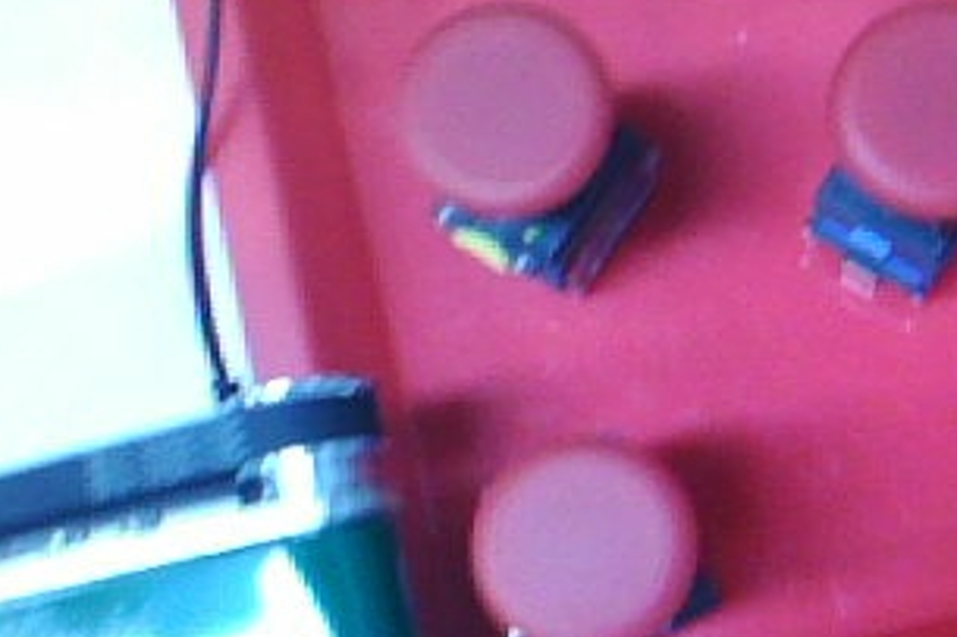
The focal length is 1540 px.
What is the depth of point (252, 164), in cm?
31.9
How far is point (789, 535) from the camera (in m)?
0.334
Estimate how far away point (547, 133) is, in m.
0.267
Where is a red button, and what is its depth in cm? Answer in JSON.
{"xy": [503, 83], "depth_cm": 26.8}
